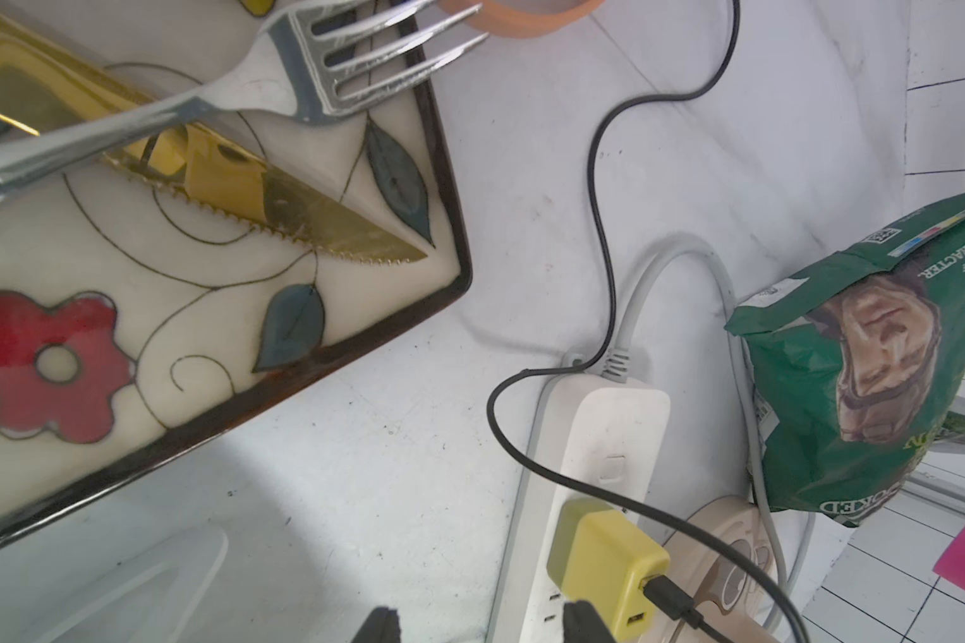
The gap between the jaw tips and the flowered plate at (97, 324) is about 11.0 centimetres.
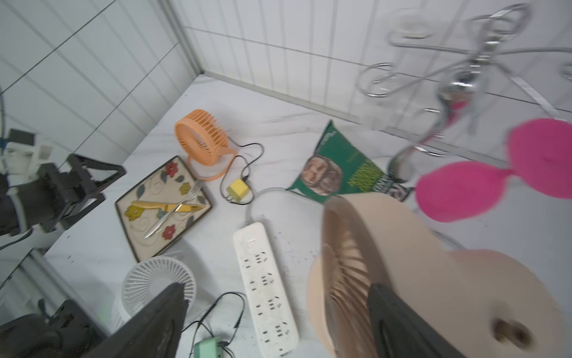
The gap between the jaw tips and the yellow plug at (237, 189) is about 43.8 centimetres.
